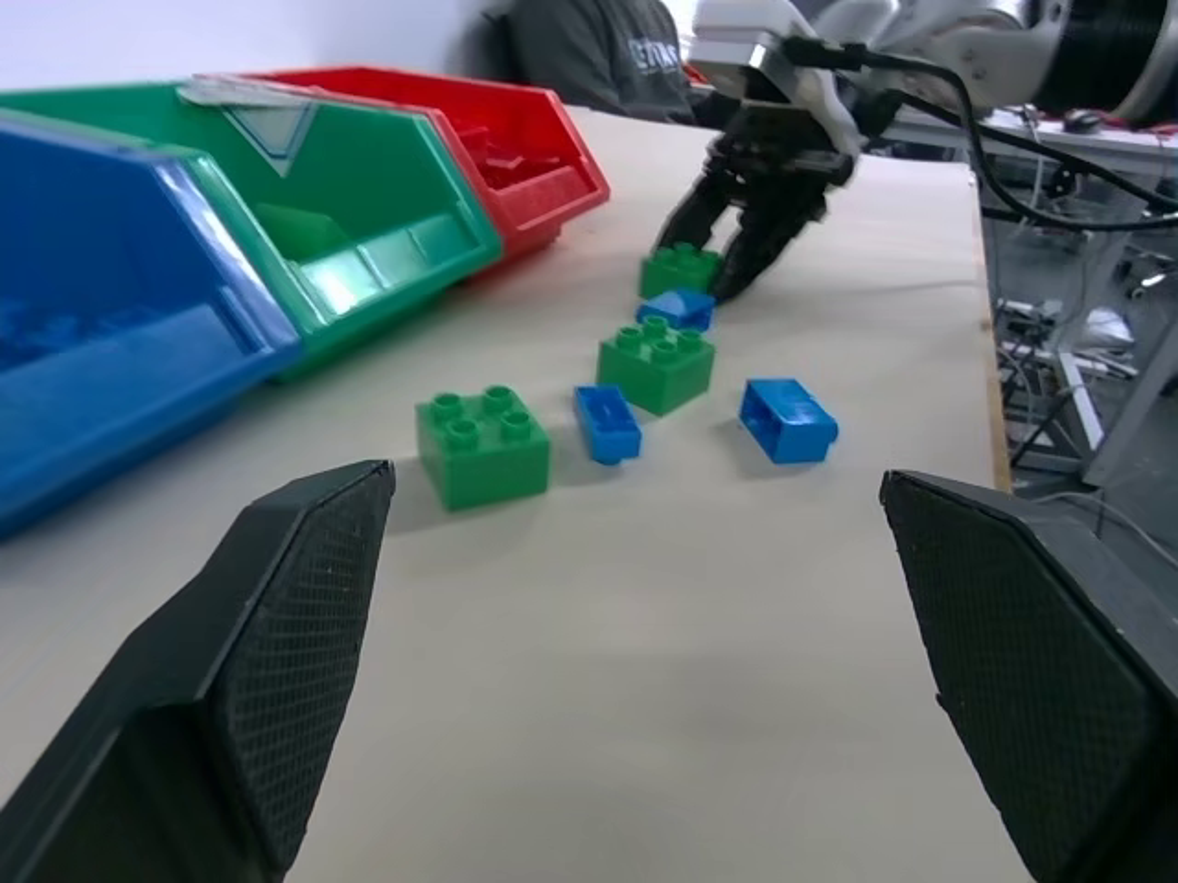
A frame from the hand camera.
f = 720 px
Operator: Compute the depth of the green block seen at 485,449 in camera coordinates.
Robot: 20.2 cm
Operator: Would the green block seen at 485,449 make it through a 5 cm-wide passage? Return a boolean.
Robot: true
